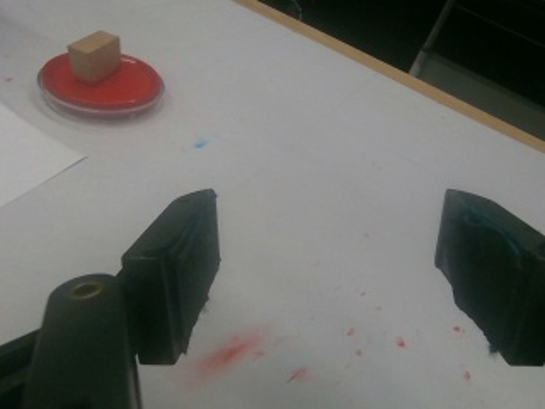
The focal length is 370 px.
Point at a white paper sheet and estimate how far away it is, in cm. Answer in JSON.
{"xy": [0, 157], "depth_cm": 20.5}
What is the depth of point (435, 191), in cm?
29.8
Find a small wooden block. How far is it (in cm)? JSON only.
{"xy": [96, 55], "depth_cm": 24.0}
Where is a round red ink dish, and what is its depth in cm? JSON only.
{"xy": [125, 96], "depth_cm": 25.3}
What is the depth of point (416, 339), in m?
0.195
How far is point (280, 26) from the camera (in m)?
0.466
